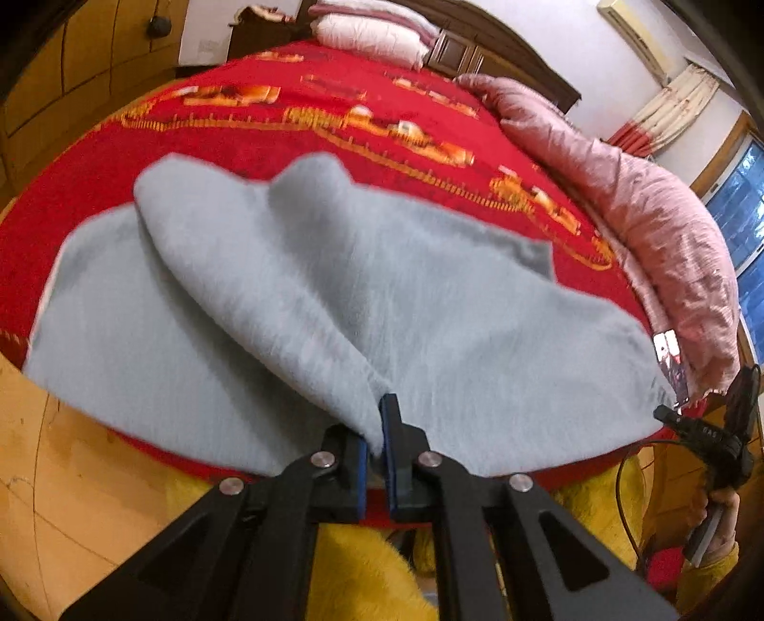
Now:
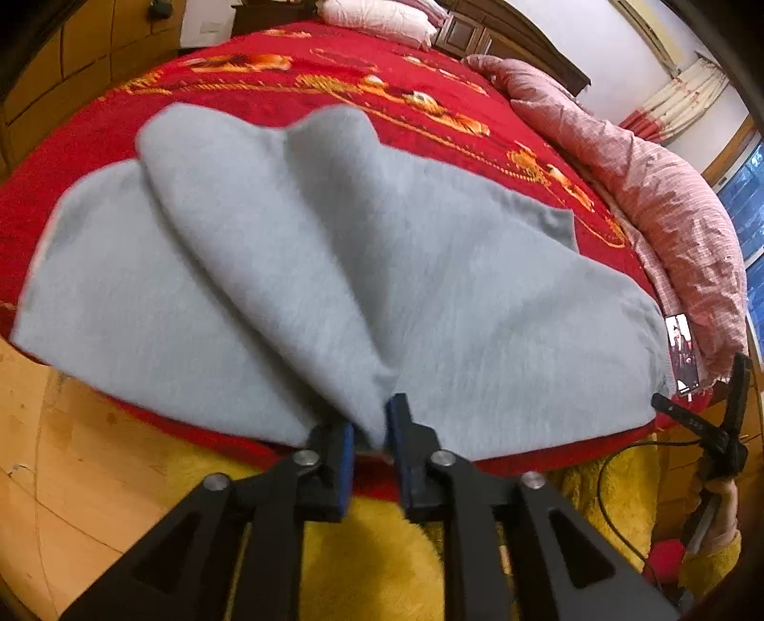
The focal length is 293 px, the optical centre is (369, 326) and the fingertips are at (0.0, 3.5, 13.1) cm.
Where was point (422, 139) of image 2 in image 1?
[401, 176]
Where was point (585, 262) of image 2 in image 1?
[561, 293]
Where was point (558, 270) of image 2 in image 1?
[534, 300]
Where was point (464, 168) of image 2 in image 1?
[441, 204]
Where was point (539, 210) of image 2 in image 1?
[515, 244]
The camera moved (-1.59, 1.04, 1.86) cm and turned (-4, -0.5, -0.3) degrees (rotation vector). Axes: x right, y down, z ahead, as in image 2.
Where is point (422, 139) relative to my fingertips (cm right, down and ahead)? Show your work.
In image 1: (401, 176)
Lens distortion: too large to triangulate
Depth ≈ 24.5 cm
Right of the camera ≈ 5.3 cm
Down from the camera ≈ -18.5 cm
Offset = (right, down, depth) − fingertips = (5.3, -18.5, 24.5) − (0.0, 3.5, 13.1) = (5.3, -22.0, 11.4) cm
Between the fingers? no
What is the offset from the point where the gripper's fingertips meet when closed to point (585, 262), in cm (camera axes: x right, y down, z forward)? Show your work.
In image 1: (561, 293)
Lens distortion: too large to triangulate
Depth ≈ 21.5 cm
Right of the camera ≈ 20.3 cm
Down from the camera ≈ -5.9 cm
Offset = (right, down, depth) − fingertips = (20.3, -5.9, 21.5) − (0.0, 3.5, 13.1) = (20.3, -9.4, 8.4) cm
Between the fingers? no
